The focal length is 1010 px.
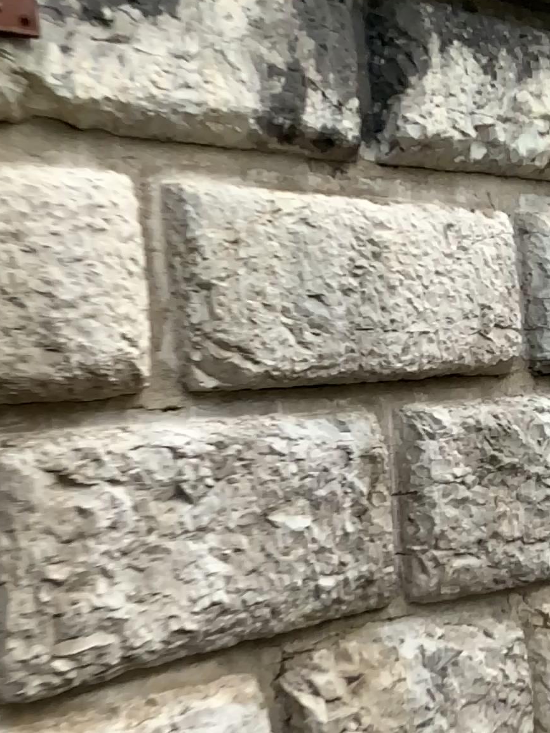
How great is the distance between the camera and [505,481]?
2100mm

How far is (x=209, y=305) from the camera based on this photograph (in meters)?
1.74

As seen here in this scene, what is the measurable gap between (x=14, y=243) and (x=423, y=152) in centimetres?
94

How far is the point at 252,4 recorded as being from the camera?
1836mm

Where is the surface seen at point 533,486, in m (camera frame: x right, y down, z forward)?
(0.55, 0.26, 2.15)

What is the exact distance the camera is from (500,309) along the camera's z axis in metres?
2.15

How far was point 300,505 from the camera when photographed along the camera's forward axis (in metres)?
1.76

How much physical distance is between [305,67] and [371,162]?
0.80 feet

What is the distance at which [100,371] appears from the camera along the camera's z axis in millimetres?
1576

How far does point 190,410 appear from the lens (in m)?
1.75

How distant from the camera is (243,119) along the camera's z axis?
6.01ft

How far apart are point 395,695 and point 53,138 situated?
1.17 m

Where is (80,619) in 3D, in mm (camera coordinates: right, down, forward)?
(-295, 385, 1514)

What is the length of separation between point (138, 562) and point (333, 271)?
25.6 inches

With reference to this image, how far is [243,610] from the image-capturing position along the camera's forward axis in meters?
1.69

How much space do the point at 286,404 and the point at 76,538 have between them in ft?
1.66

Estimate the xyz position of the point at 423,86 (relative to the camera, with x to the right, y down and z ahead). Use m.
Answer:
(0.30, -0.57, 2.08)
